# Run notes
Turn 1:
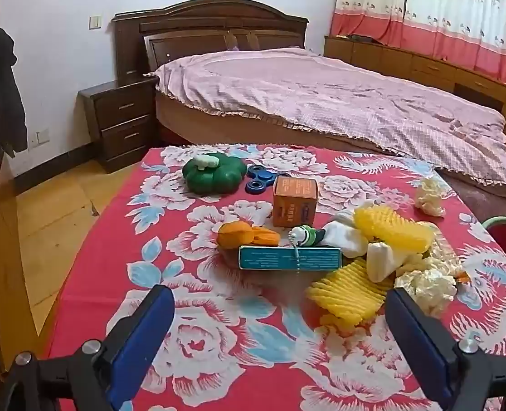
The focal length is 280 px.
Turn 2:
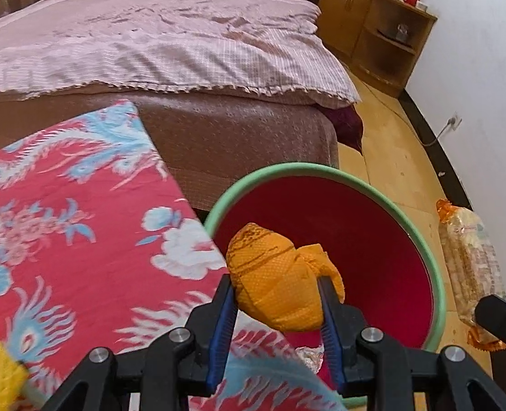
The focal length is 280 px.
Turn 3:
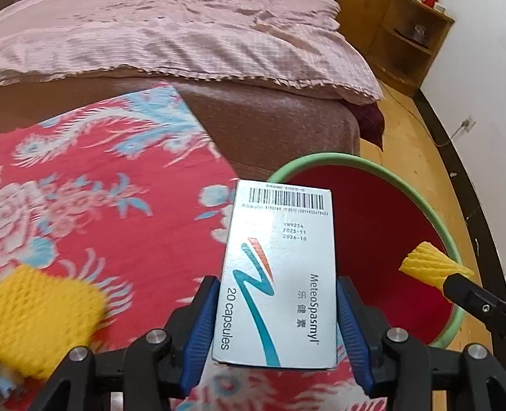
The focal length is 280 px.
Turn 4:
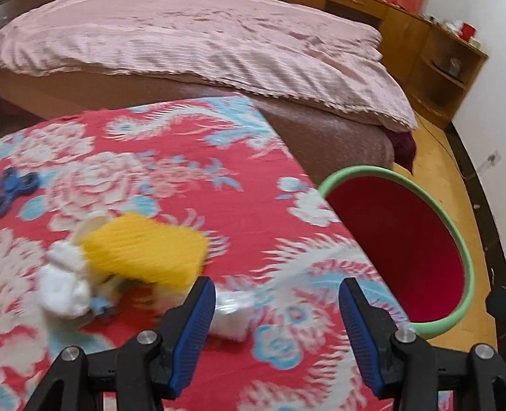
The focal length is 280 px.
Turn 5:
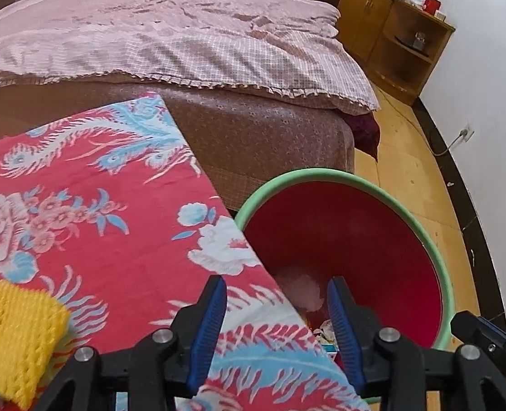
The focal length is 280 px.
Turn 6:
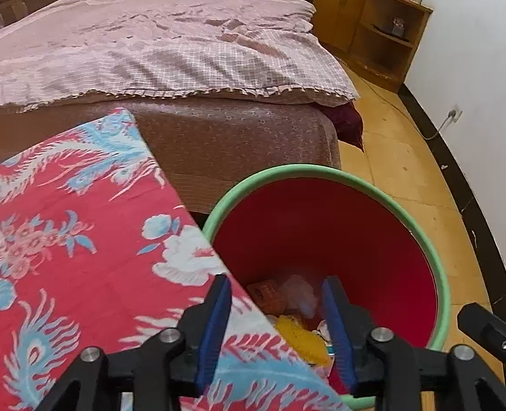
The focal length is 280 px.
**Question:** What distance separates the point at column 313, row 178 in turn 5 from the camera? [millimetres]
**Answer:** 302mm.

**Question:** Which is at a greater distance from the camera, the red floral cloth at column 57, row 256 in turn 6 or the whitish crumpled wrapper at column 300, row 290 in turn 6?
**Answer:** The whitish crumpled wrapper.

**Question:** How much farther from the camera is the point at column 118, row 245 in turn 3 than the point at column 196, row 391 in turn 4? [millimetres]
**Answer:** 33mm.

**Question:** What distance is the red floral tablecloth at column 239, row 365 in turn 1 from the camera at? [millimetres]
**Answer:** 192mm.

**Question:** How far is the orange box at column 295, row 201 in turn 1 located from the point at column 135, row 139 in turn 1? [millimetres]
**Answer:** 1573mm.

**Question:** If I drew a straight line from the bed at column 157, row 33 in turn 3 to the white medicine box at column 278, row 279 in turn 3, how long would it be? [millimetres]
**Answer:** 704mm.

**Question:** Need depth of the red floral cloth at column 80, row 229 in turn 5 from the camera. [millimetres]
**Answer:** 195mm.

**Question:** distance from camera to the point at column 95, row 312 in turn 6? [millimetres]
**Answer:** 160mm.

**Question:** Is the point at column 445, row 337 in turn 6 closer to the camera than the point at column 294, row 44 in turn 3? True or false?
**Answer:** True.

